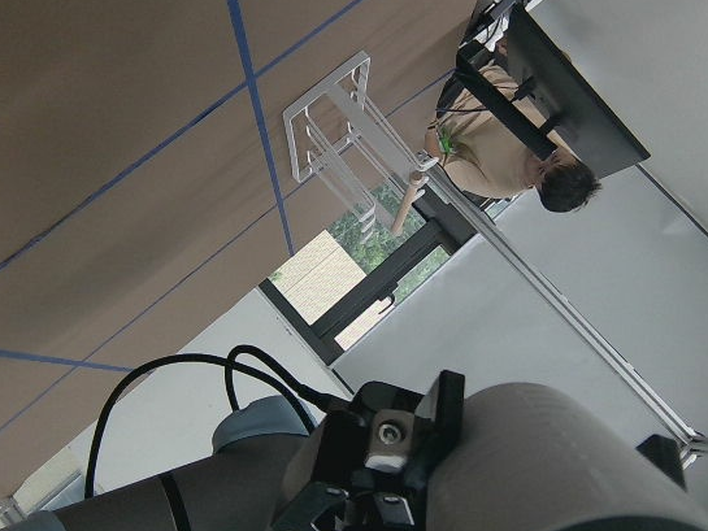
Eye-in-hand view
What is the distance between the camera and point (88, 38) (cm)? 40.8 cm
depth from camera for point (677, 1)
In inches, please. 82.2 in
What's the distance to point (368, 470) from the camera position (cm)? 18.5 cm
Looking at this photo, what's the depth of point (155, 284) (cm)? 88.7 cm
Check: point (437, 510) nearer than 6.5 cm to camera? no
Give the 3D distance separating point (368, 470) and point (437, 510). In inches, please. 1.2 in
